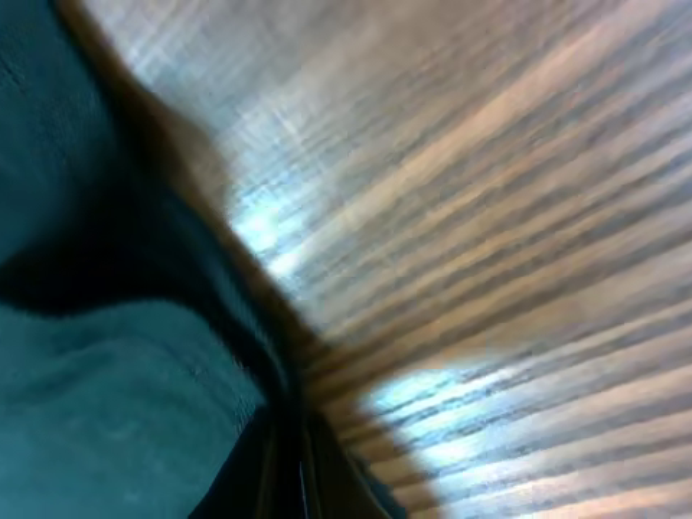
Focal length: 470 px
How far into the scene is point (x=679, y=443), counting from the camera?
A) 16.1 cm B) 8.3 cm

B) 8.3 cm

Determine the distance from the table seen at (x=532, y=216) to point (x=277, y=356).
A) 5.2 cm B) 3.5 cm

A) 5.2 cm

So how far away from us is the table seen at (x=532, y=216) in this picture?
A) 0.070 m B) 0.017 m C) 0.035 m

A) 0.070 m

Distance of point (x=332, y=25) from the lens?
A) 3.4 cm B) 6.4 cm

B) 6.4 cm

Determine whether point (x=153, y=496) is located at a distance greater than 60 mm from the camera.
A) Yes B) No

A) Yes

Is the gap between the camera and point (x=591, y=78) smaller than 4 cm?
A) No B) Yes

A) No

